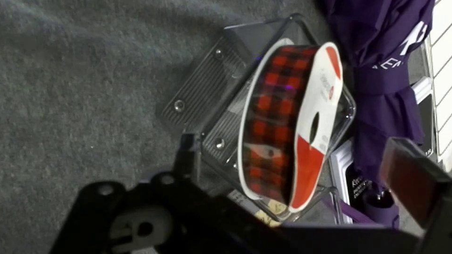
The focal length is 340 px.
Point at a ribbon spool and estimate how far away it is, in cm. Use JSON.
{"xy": [289, 110], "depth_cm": 16.1}
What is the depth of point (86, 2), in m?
0.20
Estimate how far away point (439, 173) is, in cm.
12.7
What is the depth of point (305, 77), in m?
0.17
